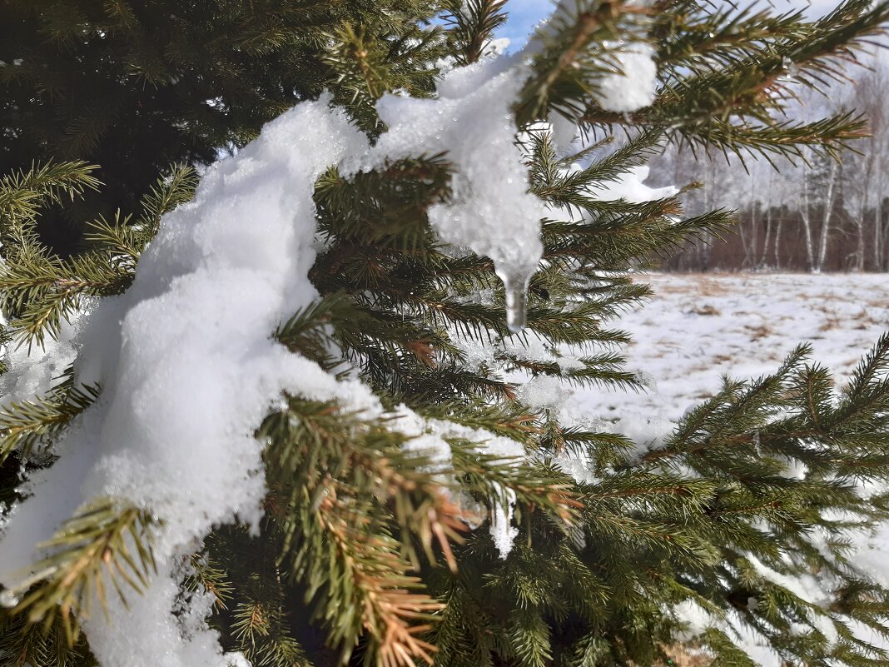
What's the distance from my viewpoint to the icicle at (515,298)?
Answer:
~27.3 centimeters
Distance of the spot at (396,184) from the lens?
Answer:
~24.1 centimeters
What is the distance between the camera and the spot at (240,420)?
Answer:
~22.4 centimeters
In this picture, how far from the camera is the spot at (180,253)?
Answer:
~27.6 centimeters
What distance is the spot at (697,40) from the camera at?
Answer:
~21.5 centimeters
